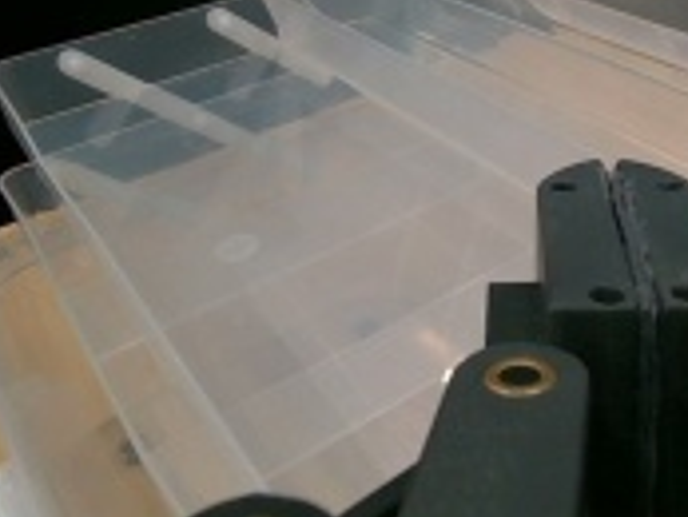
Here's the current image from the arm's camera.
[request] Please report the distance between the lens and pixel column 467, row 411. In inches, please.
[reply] About 2.6 inches.
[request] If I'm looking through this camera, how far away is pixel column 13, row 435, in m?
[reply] About 0.295 meters.
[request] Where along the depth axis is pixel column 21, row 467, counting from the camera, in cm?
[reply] About 28.3 centimeters.
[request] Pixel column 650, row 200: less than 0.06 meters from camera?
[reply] No.
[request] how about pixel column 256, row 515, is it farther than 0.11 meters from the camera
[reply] No.
